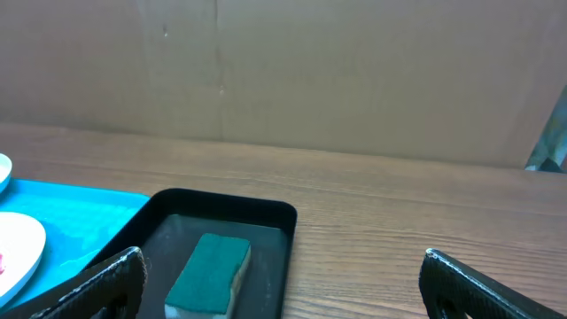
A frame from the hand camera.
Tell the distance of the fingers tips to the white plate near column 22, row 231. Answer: About 39.6 cm.
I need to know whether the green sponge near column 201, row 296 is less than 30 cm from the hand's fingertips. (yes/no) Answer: Yes.
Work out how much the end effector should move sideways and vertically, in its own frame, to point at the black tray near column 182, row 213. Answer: Left by 13.8 cm, down by 16.2 cm.
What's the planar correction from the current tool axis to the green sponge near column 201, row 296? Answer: Left by 7.1 cm, down by 14.5 cm.
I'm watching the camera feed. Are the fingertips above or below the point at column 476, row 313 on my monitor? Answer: Above.
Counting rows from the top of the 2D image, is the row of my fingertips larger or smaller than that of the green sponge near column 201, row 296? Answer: Smaller.
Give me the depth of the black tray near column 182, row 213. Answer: About 39.4 cm.
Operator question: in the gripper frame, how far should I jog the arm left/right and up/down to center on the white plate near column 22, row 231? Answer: Left by 30.9 cm, down by 14.9 cm.
